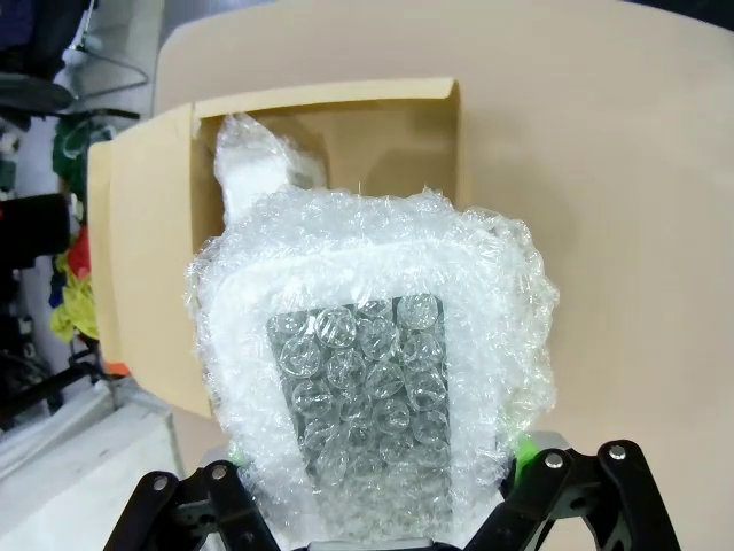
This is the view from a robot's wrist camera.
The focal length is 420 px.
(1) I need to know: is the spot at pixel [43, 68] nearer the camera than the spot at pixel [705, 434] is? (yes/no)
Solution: no
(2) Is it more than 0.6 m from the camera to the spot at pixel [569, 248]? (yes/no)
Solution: no
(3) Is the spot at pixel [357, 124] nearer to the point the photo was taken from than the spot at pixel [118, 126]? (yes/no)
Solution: yes
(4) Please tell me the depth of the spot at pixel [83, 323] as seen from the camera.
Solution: That's 1.281 m.
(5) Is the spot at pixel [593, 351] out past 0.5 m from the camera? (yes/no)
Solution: no
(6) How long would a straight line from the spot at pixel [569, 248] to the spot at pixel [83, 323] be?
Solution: Approximately 1.577 m.
